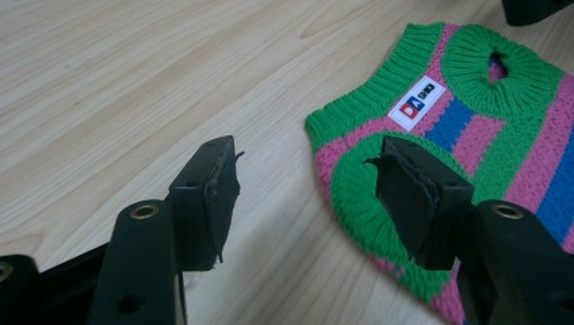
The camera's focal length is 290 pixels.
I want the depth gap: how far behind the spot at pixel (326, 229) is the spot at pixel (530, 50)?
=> Around 4.7 centimeters
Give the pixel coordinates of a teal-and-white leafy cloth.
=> I can't answer that: there isn't a teal-and-white leafy cloth in the photo.
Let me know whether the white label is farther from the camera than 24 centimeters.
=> No
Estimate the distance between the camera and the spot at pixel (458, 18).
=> Around 20.8 centimeters
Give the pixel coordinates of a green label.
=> There isn't a green label in this view.
